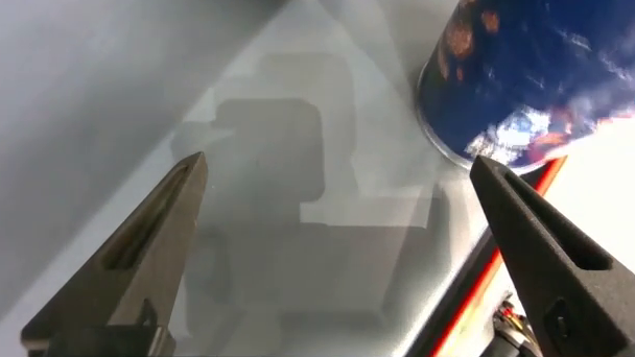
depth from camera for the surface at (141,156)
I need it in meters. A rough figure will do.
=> Approximately 0.16 meters.
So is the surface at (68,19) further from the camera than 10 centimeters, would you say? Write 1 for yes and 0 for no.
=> 1
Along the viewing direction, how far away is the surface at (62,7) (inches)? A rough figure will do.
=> Approximately 7 inches.
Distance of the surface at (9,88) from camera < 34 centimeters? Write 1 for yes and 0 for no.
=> 1
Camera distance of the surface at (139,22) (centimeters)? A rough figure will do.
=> Approximately 17 centimeters.
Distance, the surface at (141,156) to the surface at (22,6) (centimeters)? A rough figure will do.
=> Approximately 12 centimeters.
